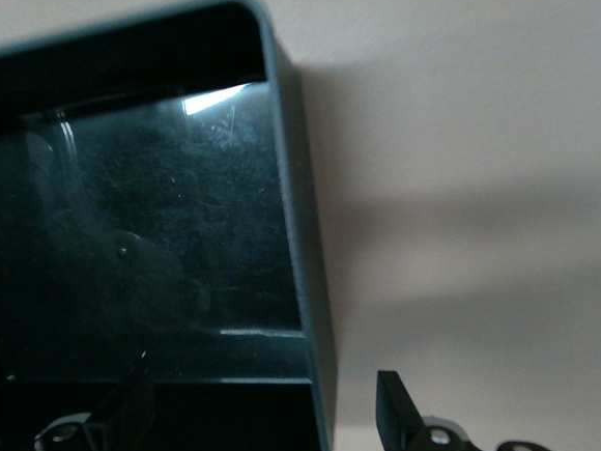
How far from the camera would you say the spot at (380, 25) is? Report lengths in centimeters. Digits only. 23.5
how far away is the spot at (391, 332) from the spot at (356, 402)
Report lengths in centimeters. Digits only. 6.2
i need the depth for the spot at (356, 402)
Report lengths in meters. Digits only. 0.288
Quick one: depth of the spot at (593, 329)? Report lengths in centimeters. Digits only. 24.4
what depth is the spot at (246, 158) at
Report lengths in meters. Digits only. 0.261
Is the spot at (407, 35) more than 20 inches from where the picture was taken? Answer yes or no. No
